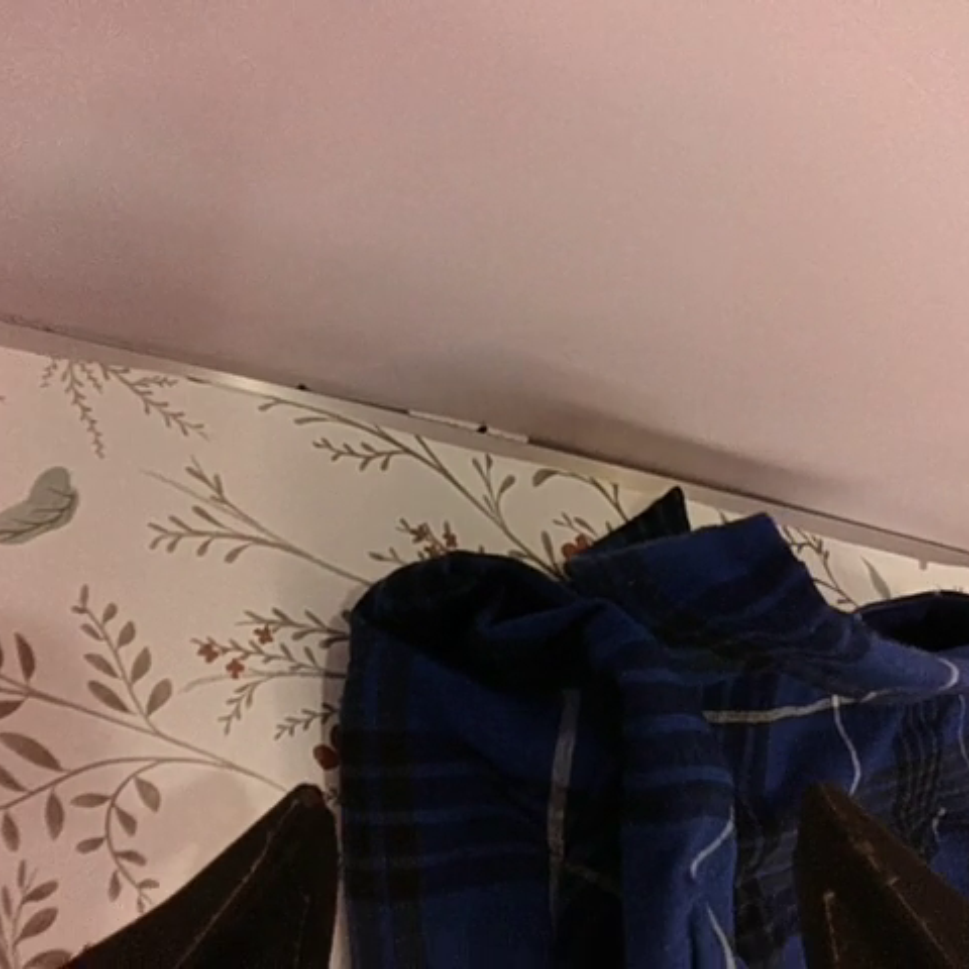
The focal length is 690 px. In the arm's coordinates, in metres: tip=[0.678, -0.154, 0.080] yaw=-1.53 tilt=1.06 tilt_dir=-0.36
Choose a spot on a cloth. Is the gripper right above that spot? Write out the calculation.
Cloth: at (582, 758)
Where the gripper would land: (400, 812)
Offset right in the image ~ 0.044 m
Offset up in the image ~ 0.016 m
Image right, in the arm's axes = (cos(yaw), sin(yaw)) = (cos(-1.53), sin(-1.53)) = (0.041, -0.999)
Image up, in the arm's axes = (-sin(yaw), cos(yaw)) = (0.999, 0.041)
Move = offset right * image right + offset up * image up = 0.044 * (0.041, -0.999) + 0.016 * (0.999, 0.041) = (0.018, -0.043) m
Goal = tip + move = (0.678, -0.154) + (0.018, -0.043) = (0.696, -0.197) m
Distance to move = sqrt(0.018**2 + (-0.043)**2) = 0.047 m
Lined up (within 0.02 m)? 0.047 >= 0.02, so no
